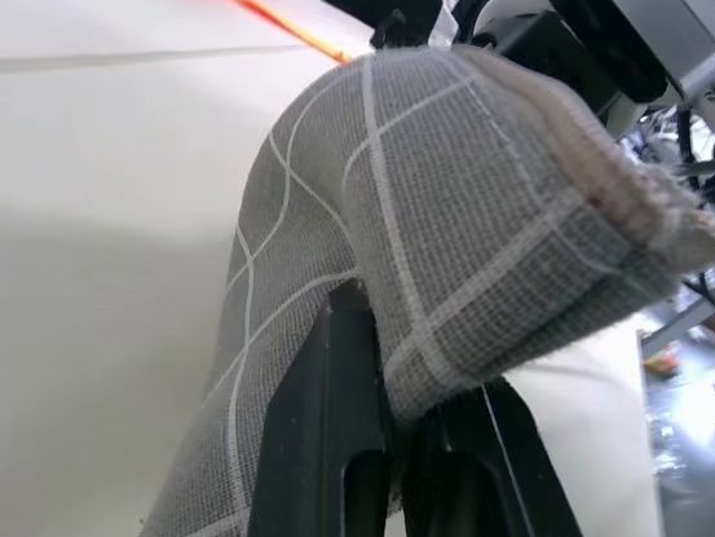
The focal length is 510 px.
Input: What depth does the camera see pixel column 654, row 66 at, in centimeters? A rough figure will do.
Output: It's 14cm away.
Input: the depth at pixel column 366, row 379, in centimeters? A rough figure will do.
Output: 6cm from the camera.
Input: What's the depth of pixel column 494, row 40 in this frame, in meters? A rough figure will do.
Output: 0.17m or so.
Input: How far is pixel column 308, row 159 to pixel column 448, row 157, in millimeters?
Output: It comes to 55mm.
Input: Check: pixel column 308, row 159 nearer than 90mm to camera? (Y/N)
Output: N
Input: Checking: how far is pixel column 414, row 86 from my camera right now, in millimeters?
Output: That's 83mm.
